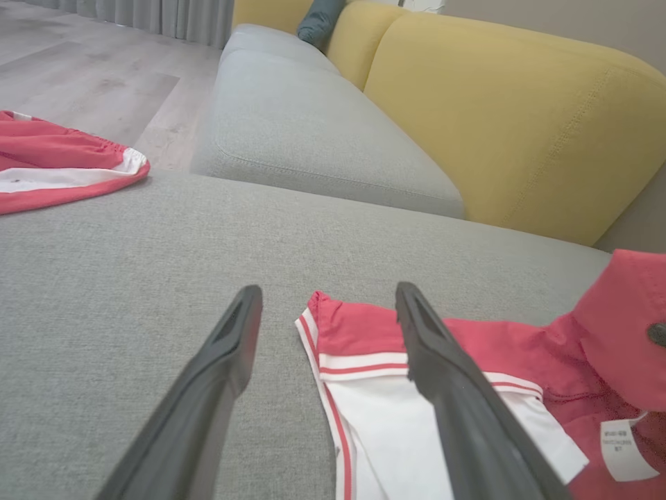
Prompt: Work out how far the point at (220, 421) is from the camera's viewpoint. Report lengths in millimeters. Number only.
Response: 67

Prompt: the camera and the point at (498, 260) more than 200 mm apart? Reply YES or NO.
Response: YES

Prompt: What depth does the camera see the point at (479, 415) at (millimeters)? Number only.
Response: 63

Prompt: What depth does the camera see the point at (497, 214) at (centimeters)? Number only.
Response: 73.3

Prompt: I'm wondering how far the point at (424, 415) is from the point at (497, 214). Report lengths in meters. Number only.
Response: 0.629

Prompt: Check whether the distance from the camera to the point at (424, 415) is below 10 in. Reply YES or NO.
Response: YES

